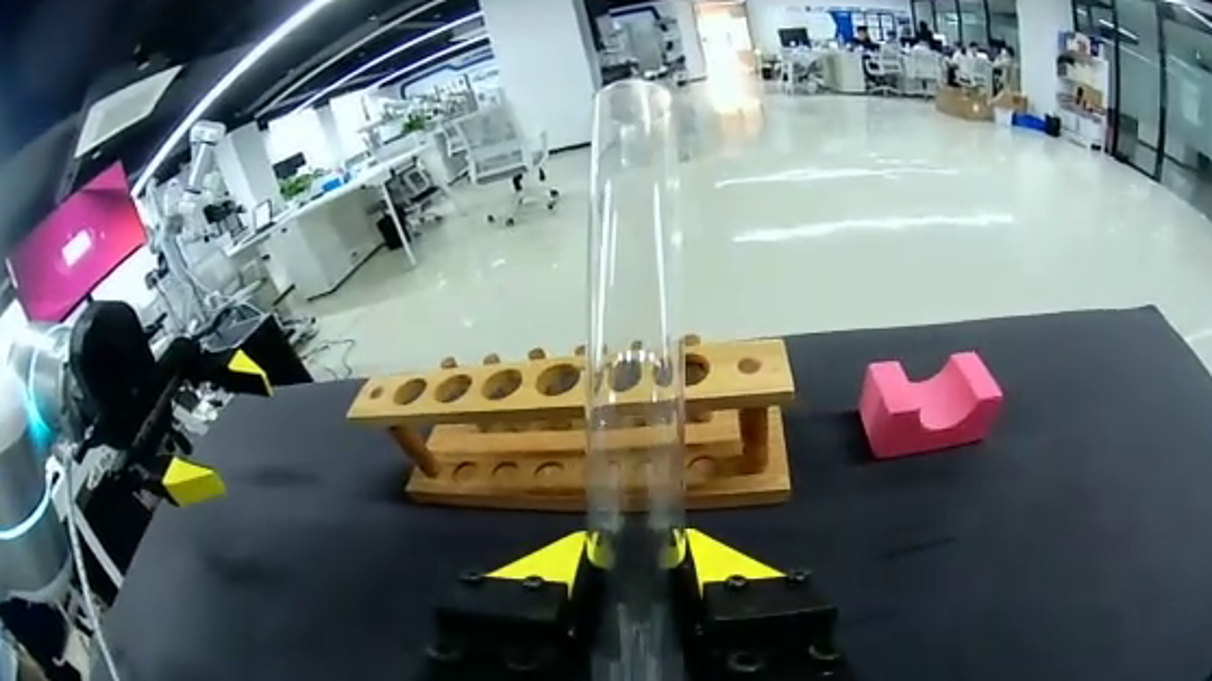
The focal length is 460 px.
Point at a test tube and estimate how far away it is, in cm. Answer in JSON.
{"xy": [636, 418], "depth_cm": 9.6}
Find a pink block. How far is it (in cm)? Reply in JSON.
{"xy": [941, 412], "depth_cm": 22.7}
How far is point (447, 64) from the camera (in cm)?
479.2
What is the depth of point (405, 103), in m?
3.634
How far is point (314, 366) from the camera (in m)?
2.116
